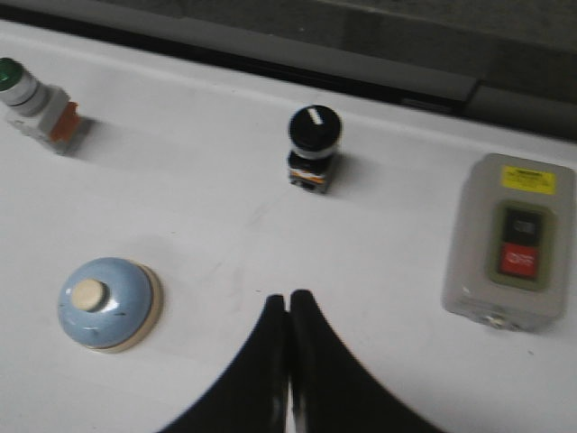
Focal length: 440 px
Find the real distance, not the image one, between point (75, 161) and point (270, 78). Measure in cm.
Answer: Roughly 17.5 cm.
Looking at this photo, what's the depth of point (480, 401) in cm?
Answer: Roughly 27.9 cm.
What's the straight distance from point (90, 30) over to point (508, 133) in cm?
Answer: Roughly 36.9 cm.
